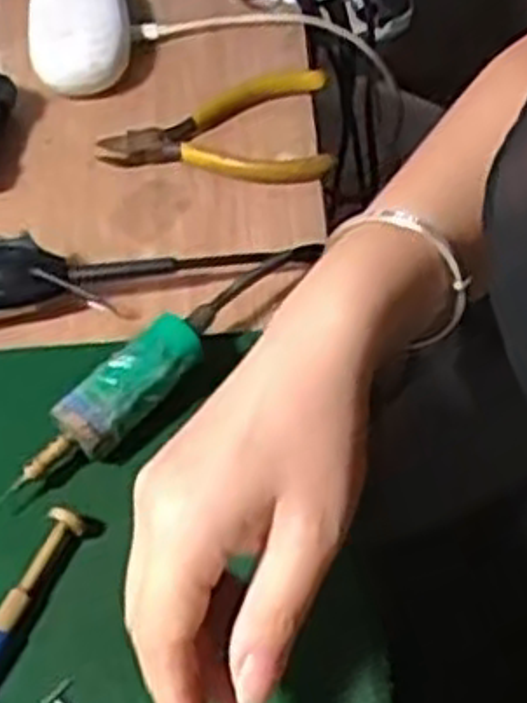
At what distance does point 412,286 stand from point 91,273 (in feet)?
0.597

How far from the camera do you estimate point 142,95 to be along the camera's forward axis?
602mm

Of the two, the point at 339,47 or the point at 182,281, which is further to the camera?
the point at 339,47

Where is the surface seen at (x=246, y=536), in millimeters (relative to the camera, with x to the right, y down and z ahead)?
(-5, 54, 329)

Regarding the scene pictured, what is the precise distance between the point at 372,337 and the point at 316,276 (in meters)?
0.038

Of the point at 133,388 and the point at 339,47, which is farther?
the point at 339,47

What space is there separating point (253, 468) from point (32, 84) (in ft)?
1.178

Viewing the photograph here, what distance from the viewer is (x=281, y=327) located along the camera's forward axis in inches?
14.25

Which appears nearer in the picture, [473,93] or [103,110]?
[473,93]

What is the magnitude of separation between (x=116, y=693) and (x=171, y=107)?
314 mm

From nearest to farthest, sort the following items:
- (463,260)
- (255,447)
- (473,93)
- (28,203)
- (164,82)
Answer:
(255,447) < (463,260) < (473,93) < (28,203) < (164,82)

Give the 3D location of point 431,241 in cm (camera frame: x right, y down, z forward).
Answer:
(6.0, -3.9, 38.2)

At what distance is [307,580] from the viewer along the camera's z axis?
0.329 metres

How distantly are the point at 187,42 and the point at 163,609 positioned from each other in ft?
1.311

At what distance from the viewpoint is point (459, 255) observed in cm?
38.9

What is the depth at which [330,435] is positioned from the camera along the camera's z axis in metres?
0.334

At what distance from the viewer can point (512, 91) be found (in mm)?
432

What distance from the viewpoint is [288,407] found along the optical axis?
1.090 ft

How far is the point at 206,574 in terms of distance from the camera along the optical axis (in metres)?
0.326

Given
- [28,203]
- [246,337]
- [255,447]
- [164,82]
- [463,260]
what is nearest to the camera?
[255,447]

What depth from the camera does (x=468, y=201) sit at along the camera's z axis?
0.390 metres

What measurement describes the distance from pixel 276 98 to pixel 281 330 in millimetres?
266

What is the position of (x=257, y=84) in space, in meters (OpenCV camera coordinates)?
(-0.004, -0.150, 0.597)
